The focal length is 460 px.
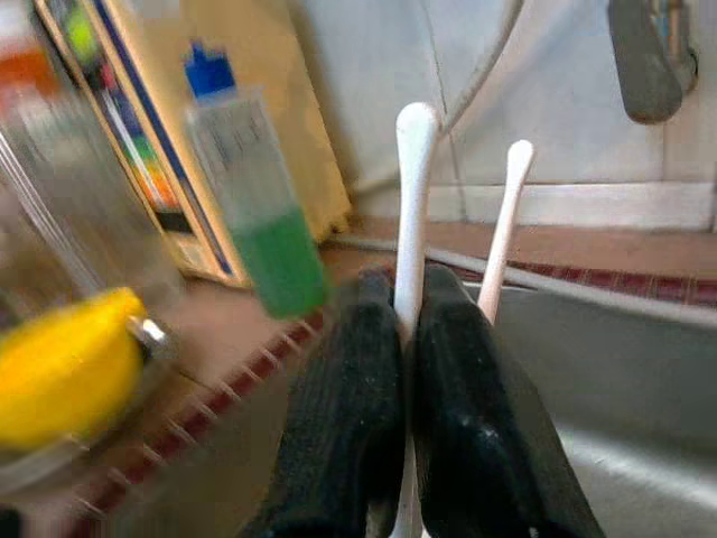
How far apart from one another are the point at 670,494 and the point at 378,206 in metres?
0.338

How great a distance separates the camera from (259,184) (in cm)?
31.3

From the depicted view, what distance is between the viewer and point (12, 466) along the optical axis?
253mm

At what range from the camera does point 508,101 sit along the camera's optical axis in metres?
0.341

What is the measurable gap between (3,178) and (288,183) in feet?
0.844

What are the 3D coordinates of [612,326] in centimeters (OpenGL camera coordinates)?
(16.0, -4.0, -28.0)

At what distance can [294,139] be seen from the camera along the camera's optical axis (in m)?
0.405

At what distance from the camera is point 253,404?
30.6 cm

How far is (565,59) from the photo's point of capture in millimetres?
303

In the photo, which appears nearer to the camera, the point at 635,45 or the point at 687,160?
the point at 635,45

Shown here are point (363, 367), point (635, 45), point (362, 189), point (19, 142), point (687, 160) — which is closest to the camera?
point (363, 367)

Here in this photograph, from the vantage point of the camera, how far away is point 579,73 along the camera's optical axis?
0.989 feet

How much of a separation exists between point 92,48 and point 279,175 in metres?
0.182

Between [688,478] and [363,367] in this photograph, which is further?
[688,478]

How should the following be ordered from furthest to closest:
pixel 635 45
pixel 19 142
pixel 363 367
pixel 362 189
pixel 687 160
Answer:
1. pixel 362 189
2. pixel 19 142
3. pixel 687 160
4. pixel 635 45
5. pixel 363 367

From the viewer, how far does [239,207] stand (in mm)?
317

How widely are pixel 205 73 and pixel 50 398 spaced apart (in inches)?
8.69

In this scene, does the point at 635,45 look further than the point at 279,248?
No

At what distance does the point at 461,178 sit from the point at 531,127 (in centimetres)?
7.8

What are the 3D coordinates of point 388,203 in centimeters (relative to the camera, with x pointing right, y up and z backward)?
(3.2, 6.2, -46.8)

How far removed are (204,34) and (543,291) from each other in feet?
1.013

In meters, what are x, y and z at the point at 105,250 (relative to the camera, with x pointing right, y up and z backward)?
(-0.234, 0.012, -0.416)

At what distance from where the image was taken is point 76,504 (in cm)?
24.5
